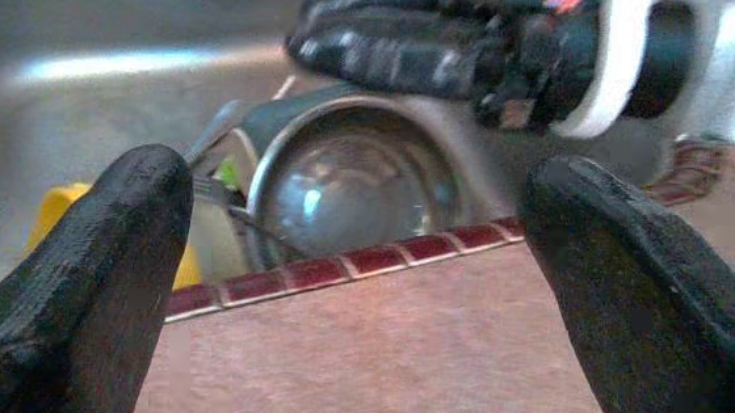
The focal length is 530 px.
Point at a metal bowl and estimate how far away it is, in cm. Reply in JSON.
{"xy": [352, 177], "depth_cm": 32.1}
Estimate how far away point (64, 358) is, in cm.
5.7
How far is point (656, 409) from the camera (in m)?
0.066
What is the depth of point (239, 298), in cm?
14.6
